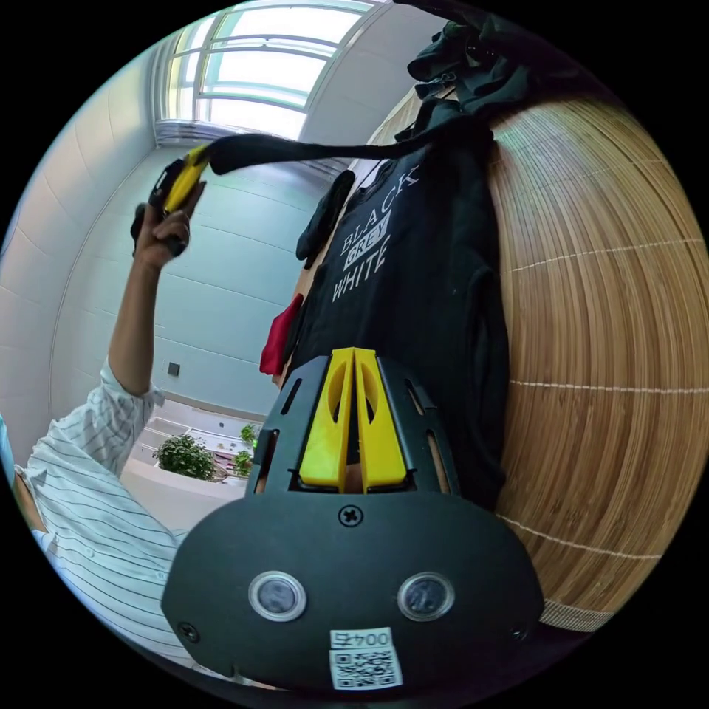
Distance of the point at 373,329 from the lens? 0.249 metres
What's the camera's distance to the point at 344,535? 0.041 metres
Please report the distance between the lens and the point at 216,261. 1.676 metres
